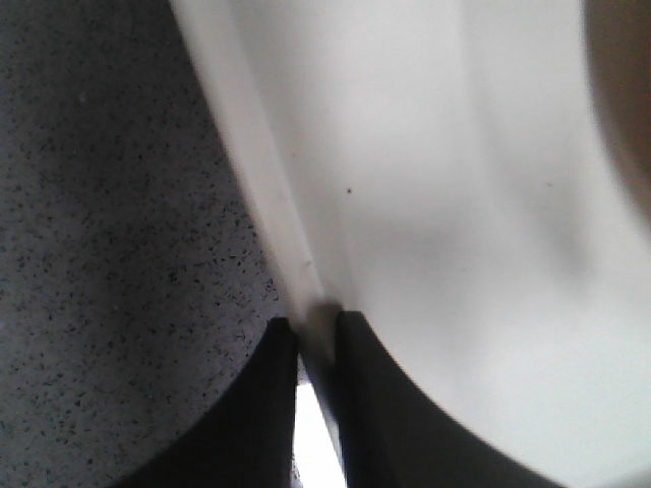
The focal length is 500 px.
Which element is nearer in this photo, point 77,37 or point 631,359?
point 631,359

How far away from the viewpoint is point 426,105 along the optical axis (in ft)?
0.44

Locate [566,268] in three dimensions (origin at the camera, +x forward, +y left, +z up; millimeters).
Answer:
(139, -70, -13)

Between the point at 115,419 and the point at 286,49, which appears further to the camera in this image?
the point at 115,419

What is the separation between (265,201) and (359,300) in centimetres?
3.9

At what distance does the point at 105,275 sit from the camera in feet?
0.74

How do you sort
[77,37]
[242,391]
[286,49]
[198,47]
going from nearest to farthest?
1. [242,391]
2. [286,49]
3. [198,47]
4. [77,37]

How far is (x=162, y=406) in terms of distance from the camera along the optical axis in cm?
22.9

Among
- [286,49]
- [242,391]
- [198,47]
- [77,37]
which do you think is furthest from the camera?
[77,37]

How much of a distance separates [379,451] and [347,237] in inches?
2.80

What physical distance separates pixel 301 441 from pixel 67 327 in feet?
0.38

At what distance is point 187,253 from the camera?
22.8 cm

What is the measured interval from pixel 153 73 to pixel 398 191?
14.4 centimetres

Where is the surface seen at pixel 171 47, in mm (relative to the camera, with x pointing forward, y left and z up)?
(227, 63, 79)

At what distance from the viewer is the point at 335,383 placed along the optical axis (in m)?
0.11

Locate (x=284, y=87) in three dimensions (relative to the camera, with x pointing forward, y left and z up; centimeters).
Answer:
(13.3, 0.7, 3.6)

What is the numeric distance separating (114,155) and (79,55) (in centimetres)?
4.6

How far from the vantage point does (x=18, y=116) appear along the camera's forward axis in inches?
8.75

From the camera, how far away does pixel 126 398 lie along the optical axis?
8.95 inches

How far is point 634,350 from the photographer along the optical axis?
0.14 m

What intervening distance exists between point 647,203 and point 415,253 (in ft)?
0.22

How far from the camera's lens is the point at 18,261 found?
22.3 centimetres

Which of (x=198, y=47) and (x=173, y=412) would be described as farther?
(x=173, y=412)
